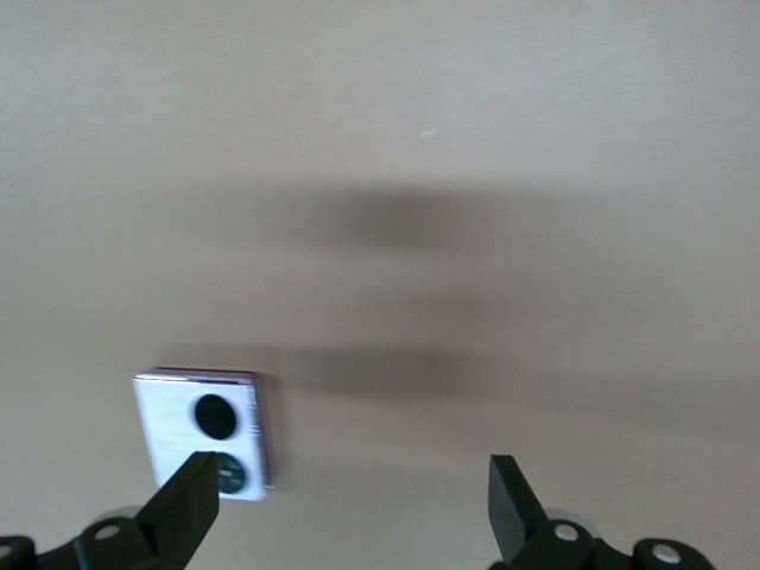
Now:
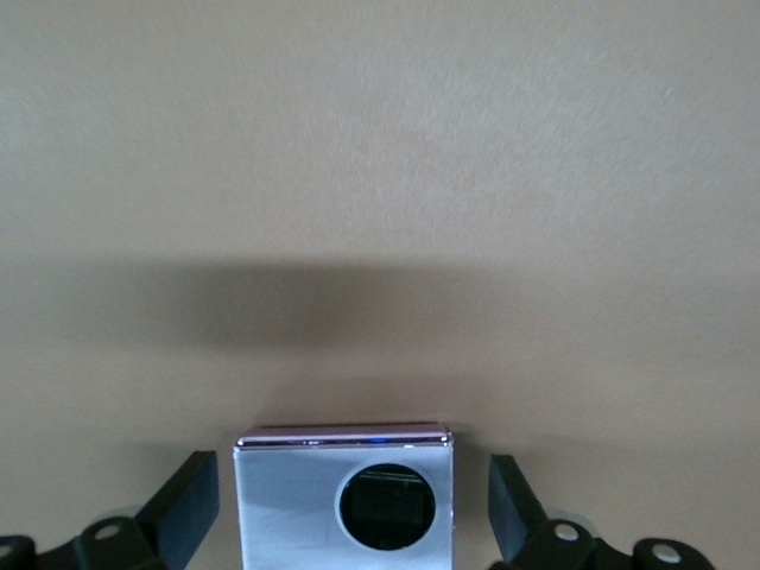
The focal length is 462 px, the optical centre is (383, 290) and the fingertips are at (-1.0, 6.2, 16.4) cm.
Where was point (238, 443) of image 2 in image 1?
[135, 377]
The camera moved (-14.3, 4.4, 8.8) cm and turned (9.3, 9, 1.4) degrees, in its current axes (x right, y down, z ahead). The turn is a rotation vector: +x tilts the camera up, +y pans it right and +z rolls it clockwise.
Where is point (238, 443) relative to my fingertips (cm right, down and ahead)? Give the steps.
In image 1: (135, 377)
Lens distortion: small
Without the rotation = (135, 377) rotated by (-9.3, -9, -1.4) degrees = (19, 481)
Parallax in x = 19 − 238 = -219 px
Pixels from centre = 19 − 383 = -364 px
Depth = (focal length × move right − pixels from centre × move ahead) / parallax = (462 × (-14.3) − (-364) × 8.8) / (-219) = (-6606.6 − (-3203.2)) / (-219) = -3403.4 / (-219) = 15.5 cm
Right of the camera = (x − centre x) × depth / focal length = (238 − 383) × 15.5 / 462 = -4.9 cm
Down from the camera = (y − centre y) × depth / focal length = (443 − 290) × 15.5 / 462 = 5.1 cm
From the fingertips = (right, down, depth) − fingertips = (-4.9, 5.1, 15.5) − (-1.0, 6.2, 16.4) = (-3.9, -1.1, -0.9) cm
Would the fingertips close on that exact spot? maybe
